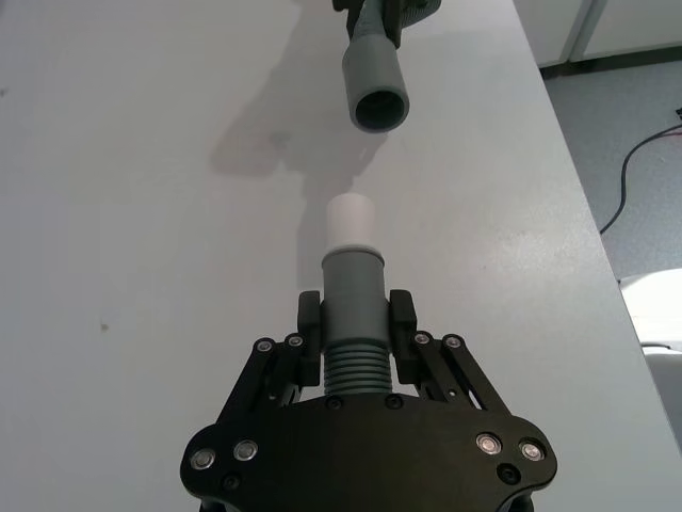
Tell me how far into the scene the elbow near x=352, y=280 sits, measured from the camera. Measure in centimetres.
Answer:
approximately 15.5 centimetres
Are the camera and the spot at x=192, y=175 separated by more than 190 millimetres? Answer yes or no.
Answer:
yes
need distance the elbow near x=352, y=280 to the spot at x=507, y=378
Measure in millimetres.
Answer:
approximately 129 millimetres
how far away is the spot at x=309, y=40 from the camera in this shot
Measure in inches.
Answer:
approximately 14.4 inches
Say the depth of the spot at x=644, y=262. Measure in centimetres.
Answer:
approximately 106.8 centimetres
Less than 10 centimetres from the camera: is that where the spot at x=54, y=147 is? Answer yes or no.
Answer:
no
